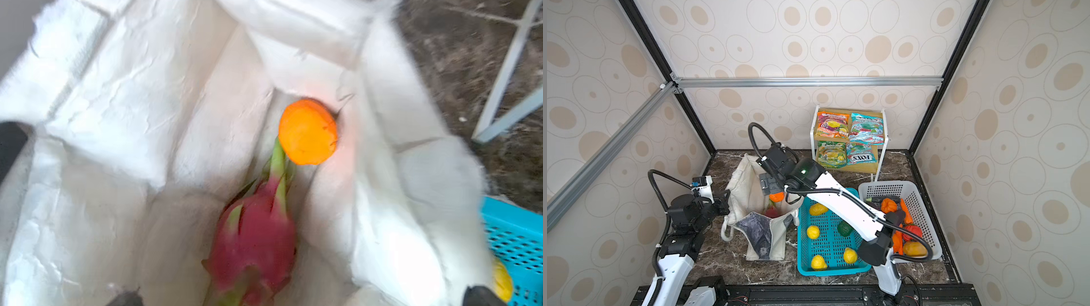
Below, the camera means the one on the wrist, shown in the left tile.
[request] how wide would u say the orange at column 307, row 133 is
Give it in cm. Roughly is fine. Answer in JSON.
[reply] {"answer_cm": 7}
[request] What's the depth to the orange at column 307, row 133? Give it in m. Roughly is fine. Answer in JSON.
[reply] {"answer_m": 0.35}
